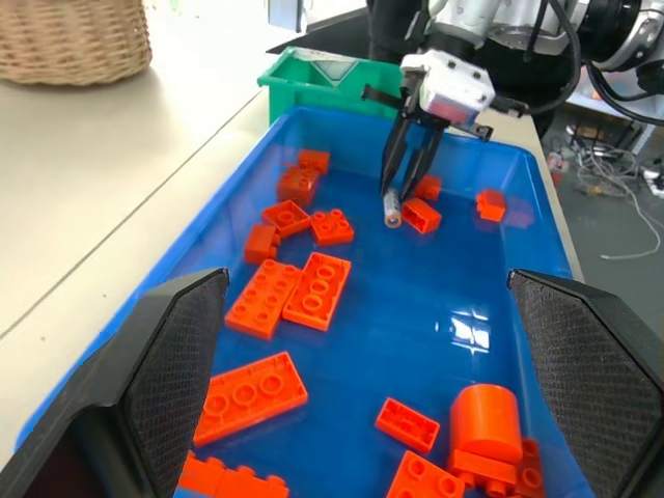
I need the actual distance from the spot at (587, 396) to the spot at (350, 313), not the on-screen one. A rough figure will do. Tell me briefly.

The 3D distance between the spot at (587, 396) and the spot at (350, 313) comes to 21 cm.

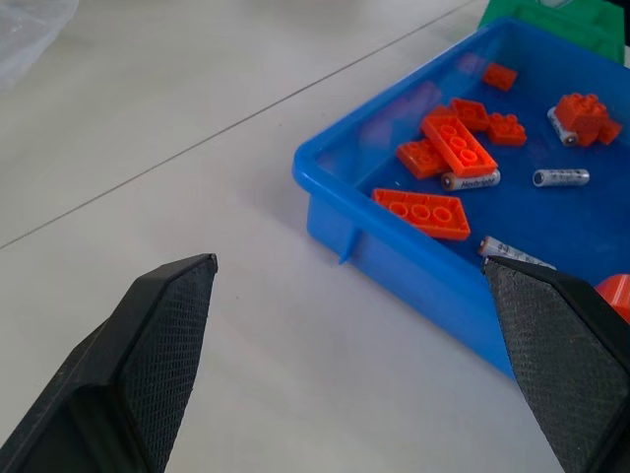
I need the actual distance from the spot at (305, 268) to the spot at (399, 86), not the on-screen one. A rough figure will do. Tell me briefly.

The 3D distance between the spot at (305, 268) and the spot at (399, 86) comes to 14 cm.

